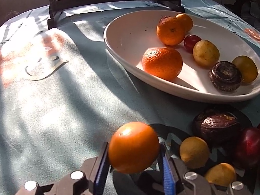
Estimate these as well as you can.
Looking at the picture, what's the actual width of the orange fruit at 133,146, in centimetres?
3.6cm or so.

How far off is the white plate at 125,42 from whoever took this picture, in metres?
0.232m from the camera.

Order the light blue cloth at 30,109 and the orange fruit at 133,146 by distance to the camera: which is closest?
The orange fruit, it seems.

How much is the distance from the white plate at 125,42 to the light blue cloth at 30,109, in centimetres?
About 16.7cm, straight-line.

